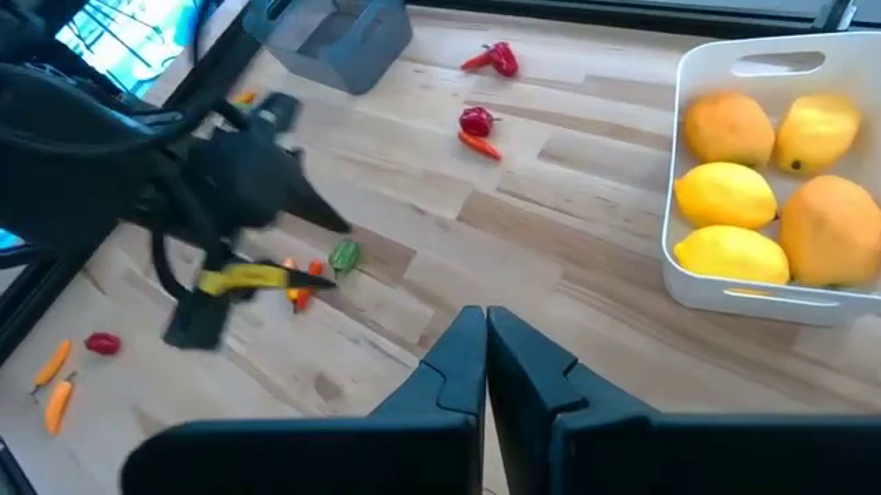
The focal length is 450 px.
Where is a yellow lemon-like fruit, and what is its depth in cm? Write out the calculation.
Location: (723, 191)
Opposite edges: (724, 223), (727, 162)
Span in pixels = √((727 - 724)² + (223 - 162)²) = 61 px
Real span ≈ 4.5 cm
Distance from the camera = focal length · real span / span in pixels = 450 · 4.5 / 61 = 33.2 cm
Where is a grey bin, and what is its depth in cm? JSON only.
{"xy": [353, 55], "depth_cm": 52.2}
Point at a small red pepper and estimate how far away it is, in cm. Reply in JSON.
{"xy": [102, 343], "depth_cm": 50.6}
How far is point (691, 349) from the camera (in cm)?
32.9
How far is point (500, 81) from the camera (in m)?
0.504
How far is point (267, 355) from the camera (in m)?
0.447
